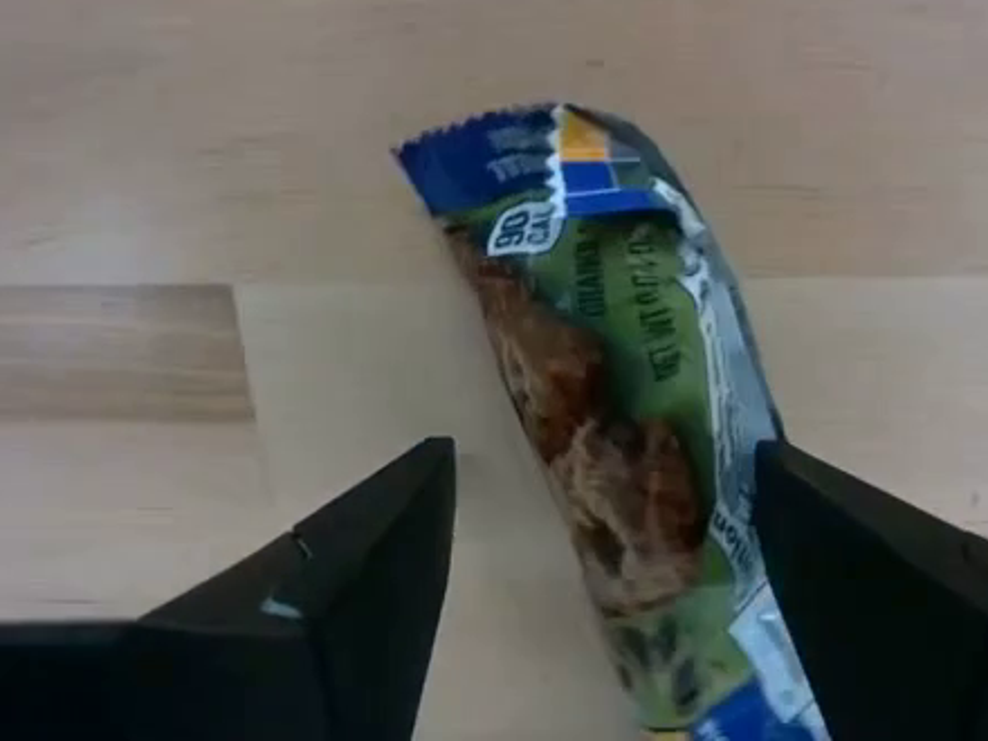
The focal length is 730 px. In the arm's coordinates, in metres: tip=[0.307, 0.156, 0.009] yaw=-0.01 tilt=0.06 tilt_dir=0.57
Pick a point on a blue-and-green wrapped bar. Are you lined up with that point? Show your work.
Blue-and-green wrapped bar: pixel (625, 382)
Spot straight below the gripper: (605, 470)
Offset right in the image ≈ -0.001 m
Offset up in the image ≈ 0.023 m
Image right, in the arm's axes = (cos(yaw), sin(yaw)) = (cos(-0.01), sin(-0.01)) = (1.000, -0.010)
Image up, in the arm's axes = (-sin(yaw), cos(yaw)) = (0.010, 1.000)
Move = offset right × image right + offset up × image up = -0.001 × (1.000, -0.010) + 0.023 × (0.010, 1.000) = (-0.001, 0.023) m
Target = tip + move = (0.307, 0.156) + (-0.001, 0.023) = (0.306, 0.179) m
Length of the move = √((-0.001)² + 0.023²) = 0.023 m
Lined up (within 0.02 m)? 0.023 ≥ 0.02, so no
